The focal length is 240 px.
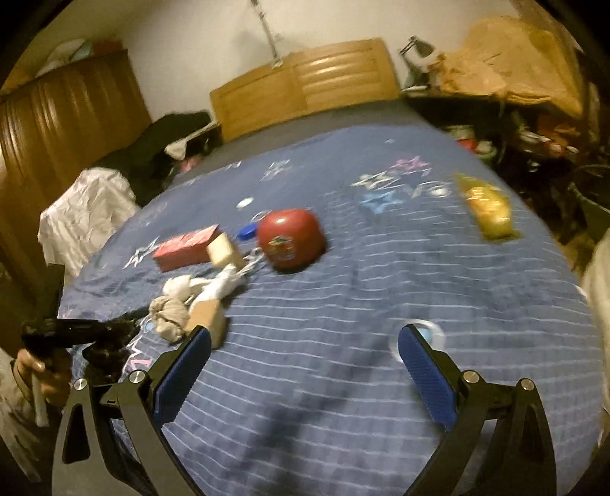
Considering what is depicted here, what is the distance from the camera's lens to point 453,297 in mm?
167

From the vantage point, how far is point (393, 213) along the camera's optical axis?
0.292 metres

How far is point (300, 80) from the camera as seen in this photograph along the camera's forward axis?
1392 millimetres

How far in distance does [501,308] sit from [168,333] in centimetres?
33.1

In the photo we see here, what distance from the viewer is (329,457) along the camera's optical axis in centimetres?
11.3

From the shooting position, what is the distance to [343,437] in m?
0.122

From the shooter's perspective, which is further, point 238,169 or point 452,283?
point 238,169

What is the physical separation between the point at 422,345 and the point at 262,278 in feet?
0.748

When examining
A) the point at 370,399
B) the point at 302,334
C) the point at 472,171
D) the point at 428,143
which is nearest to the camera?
the point at 370,399

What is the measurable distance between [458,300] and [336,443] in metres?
0.145

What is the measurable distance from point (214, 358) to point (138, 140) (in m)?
2.223

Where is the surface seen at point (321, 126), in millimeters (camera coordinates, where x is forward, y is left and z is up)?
(1074, -85, 696)

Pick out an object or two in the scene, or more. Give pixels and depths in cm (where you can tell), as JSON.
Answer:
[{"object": "lamp", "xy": [419, 48]}, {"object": "wooden headboard", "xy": [305, 76], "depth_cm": 136.8}, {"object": "blue checked blanket", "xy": [343, 382], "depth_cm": 15.2}]

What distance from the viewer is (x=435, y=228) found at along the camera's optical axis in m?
0.240

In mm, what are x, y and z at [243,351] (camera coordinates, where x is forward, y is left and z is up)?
(205, 59, -87)

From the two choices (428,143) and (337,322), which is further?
(428,143)

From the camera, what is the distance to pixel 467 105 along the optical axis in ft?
2.580

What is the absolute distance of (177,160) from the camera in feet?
4.982
